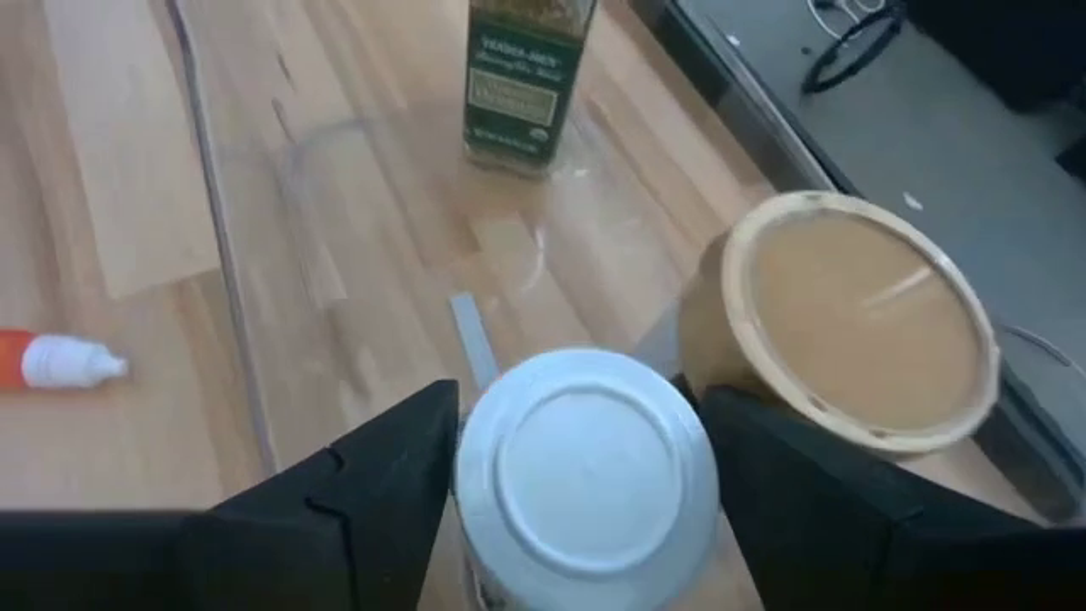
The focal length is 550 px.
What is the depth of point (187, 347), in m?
0.198
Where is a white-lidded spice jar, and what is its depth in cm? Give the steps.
Position in the image: (584, 457)
Endpoints: (455, 479), (716, 479)
Span in the image = 716 - 455 = 261 px
True span ≈ 4.4 cm
Depth = focal length · true span / span in the image = 550 · 4.4 / 261 = 9.3 cm
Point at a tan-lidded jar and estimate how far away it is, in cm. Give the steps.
Position in the image: (854, 323)
Endpoints: (748, 213), (969, 434)
Span in the image = √((969 - 748)² + (434 - 213)²) = 313 px
True span ≈ 5.7 cm
Depth = focal length · true span / span in the image = 550 · 5.7 / 313 = 10.0 cm
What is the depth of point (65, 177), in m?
0.221
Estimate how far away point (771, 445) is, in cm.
8.0
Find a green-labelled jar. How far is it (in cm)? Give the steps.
Position in the image: (528, 77)
Endpoints: (466, 82), (573, 88)
Span in the image = √((573 - 466)² + (88 - 82)²) = 107 px
True span ≈ 4.3 cm
Depth = focal length · true span / span in the image = 550 · 4.3 / 107 = 22.1 cm
